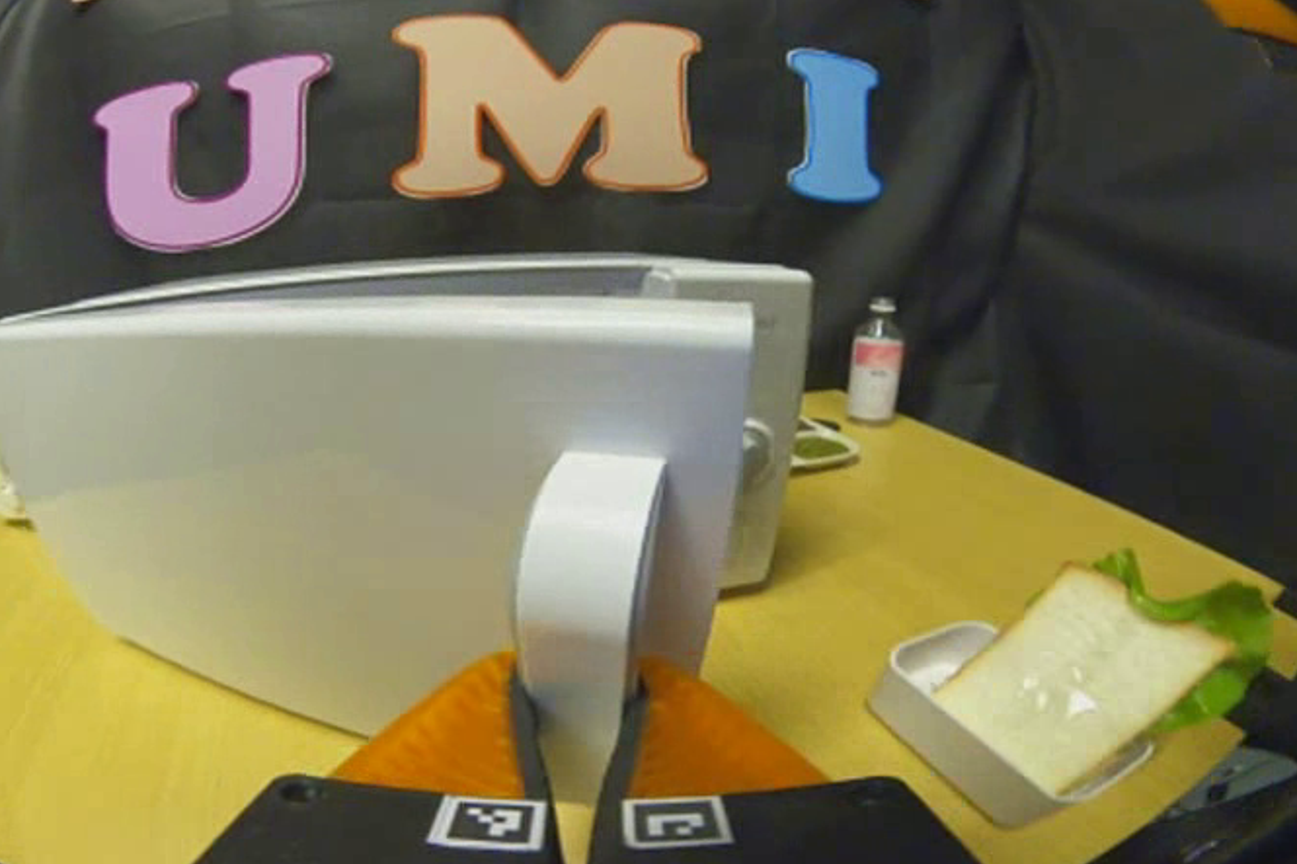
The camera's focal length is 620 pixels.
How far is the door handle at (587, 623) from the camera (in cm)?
11.2
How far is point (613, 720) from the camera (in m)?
0.12
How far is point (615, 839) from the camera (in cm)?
6.4
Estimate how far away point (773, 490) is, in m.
0.33
